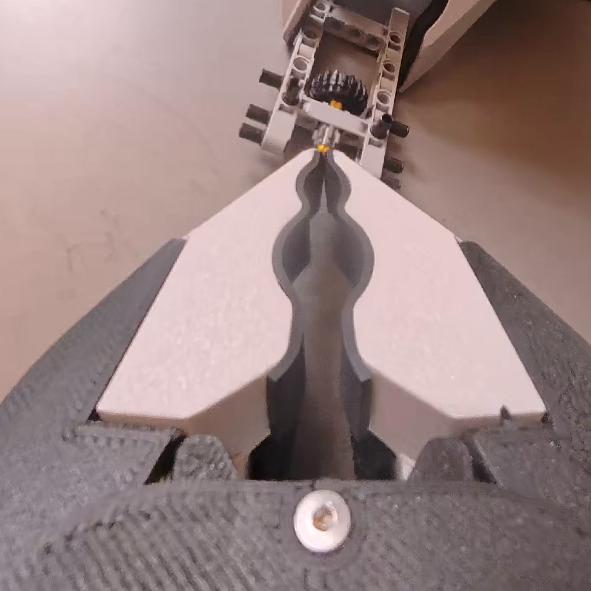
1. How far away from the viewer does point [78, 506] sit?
63 mm
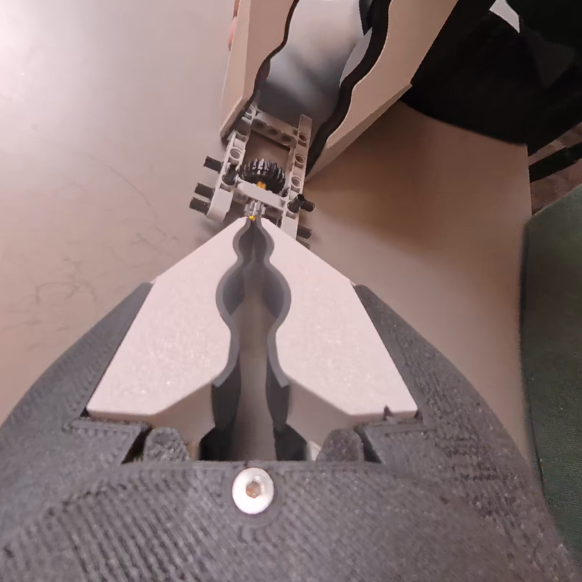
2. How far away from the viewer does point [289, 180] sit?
164 mm
